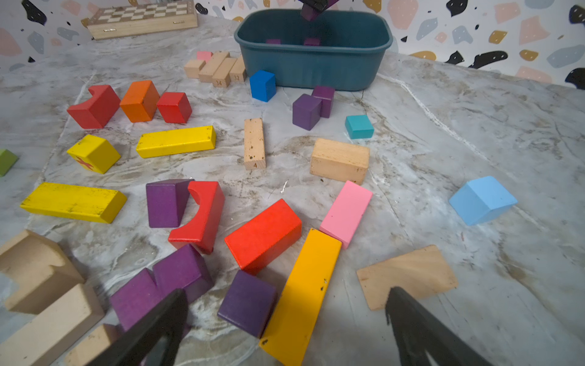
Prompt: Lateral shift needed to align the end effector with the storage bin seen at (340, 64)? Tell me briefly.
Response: Best guess: 70 mm to the right.

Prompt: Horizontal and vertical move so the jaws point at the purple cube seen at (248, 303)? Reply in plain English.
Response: Needs 28 mm to the left and 43 mm down to point at the purple cube seen at (248, 303).

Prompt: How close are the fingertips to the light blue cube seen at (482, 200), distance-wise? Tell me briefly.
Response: Around 194 mm, I'd say.

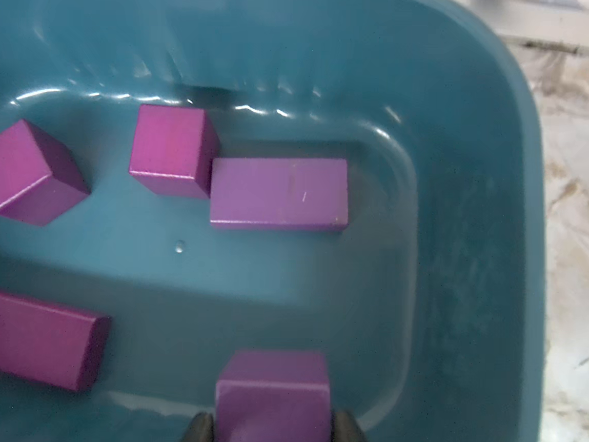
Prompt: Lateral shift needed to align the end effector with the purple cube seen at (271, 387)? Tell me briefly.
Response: Best guess: 1 mm to the left.

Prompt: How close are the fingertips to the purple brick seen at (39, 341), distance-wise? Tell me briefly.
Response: Around 111 mm, I'd say.

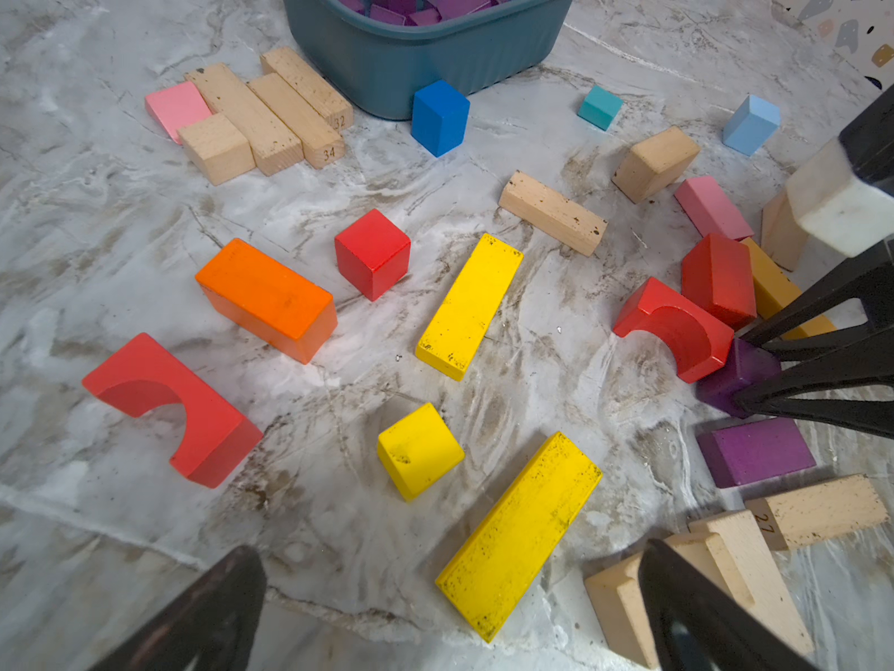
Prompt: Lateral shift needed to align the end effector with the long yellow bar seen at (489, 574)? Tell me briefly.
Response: Best guess: 16 mm to the right.

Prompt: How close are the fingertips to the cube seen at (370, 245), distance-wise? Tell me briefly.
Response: Around 148 mm, I'd say.

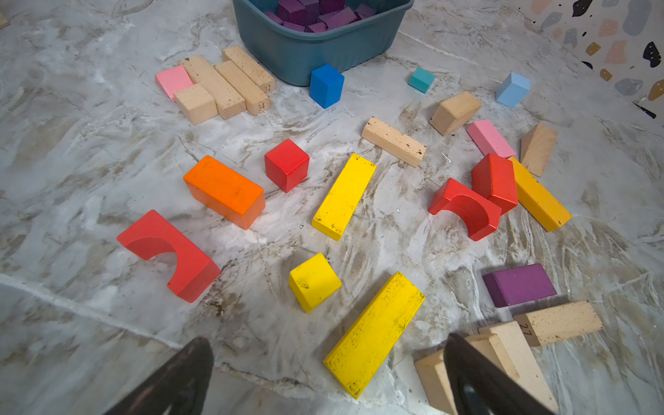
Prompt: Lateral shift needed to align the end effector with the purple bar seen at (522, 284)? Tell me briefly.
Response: Best guess: 174 mm to the right.

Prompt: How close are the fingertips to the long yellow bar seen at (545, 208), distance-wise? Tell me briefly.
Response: Around 292 mm, I'd say.

